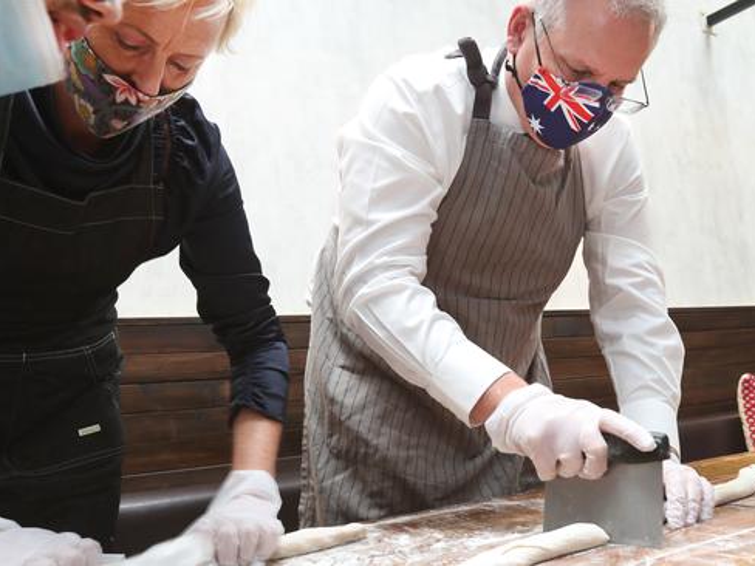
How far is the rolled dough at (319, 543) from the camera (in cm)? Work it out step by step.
Edge pixels: (274, 551), (368, 529)
Actual size ≈ 13.5 cm
Apparent size = √((368 - 274)² + (551 - 529)²) = 97 px
Focal length ≈ 790 px
Distance = focal length · actual size / apparent size = 790 · 13.5 / 97 = 109.9 cm
